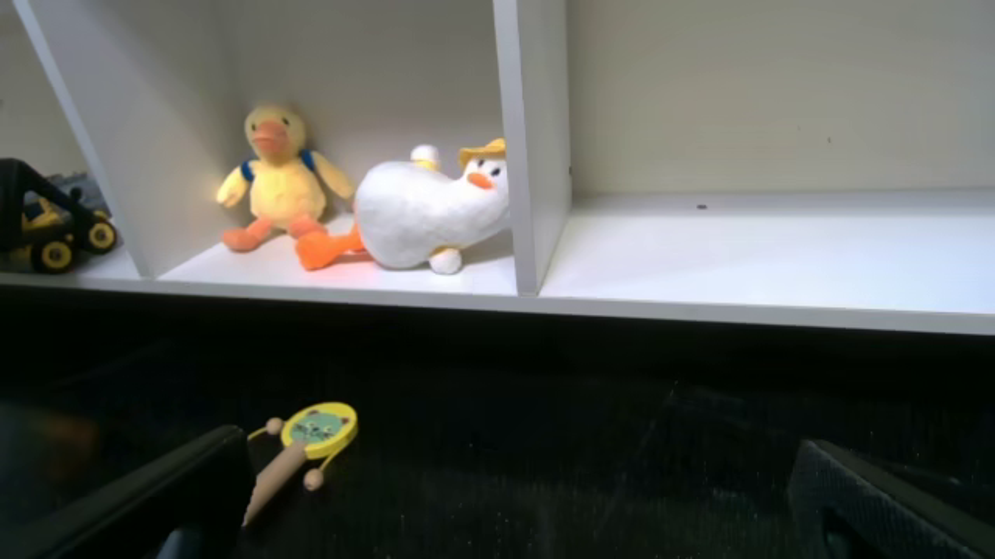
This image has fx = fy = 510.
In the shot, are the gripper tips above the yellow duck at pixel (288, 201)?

no

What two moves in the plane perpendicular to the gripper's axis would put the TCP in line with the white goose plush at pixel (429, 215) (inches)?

left by 1.9 / down by 1.9

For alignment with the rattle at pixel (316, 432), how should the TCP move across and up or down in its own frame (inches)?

left by 4.8 / down by 6.8

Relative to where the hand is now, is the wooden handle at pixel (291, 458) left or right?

left

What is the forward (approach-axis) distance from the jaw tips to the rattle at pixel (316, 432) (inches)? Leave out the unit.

6.9

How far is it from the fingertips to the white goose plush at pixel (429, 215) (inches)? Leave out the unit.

10.2

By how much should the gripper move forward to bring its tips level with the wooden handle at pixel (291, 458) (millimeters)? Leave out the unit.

150

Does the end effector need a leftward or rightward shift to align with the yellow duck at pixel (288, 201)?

left

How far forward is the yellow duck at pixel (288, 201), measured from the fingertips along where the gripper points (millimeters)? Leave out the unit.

353

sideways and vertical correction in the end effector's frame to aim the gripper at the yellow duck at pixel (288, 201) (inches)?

left by 7.4 / down by 2.9

